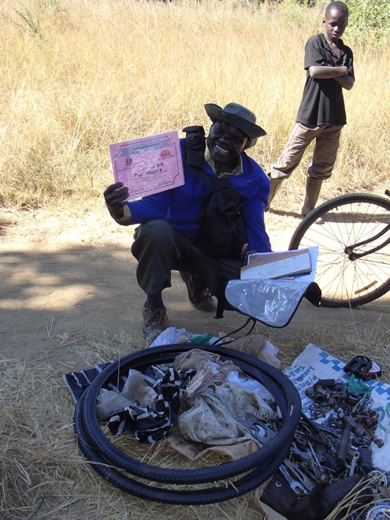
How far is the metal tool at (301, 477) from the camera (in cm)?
214.3
